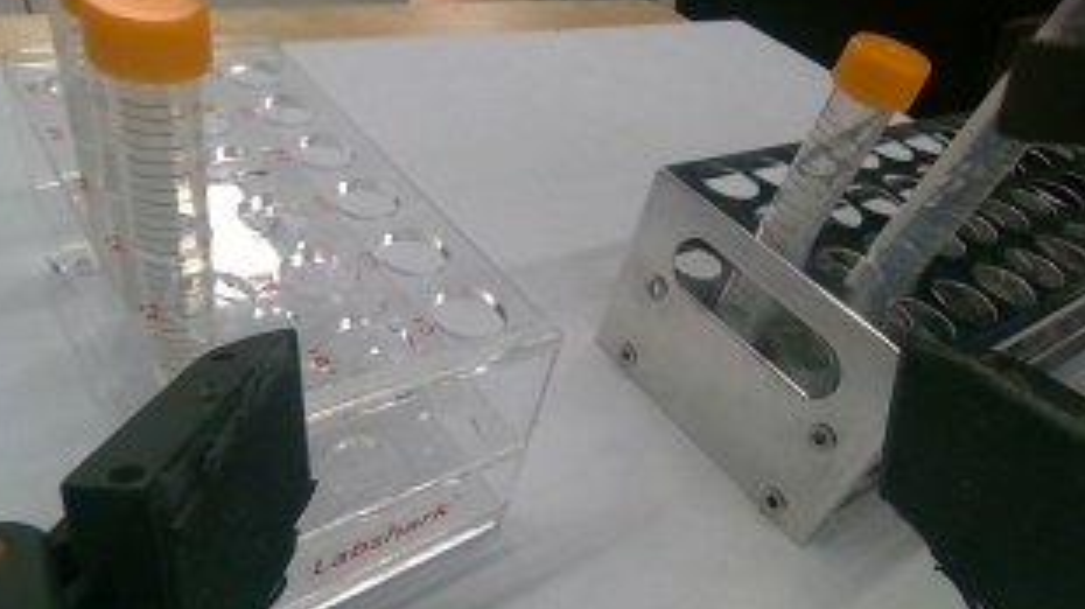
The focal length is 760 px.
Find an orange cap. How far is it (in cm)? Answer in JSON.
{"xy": [145, 19], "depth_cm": 12.7}
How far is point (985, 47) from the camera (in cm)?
100.6
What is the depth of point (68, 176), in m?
0.174
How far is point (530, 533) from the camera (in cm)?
21.5
